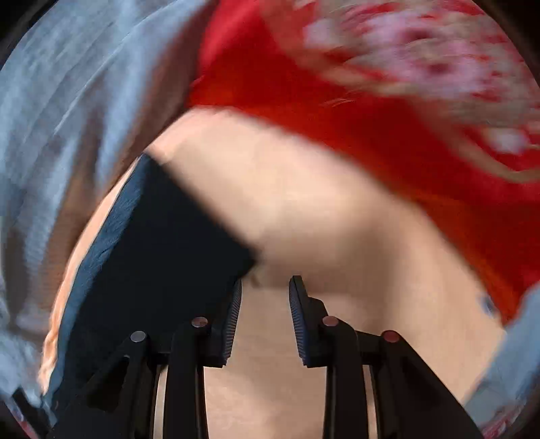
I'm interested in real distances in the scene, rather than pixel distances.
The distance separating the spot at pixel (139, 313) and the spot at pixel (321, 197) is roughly 0.183m.
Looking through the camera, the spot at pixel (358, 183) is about 0.153m away.
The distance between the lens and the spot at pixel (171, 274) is 0.156m.
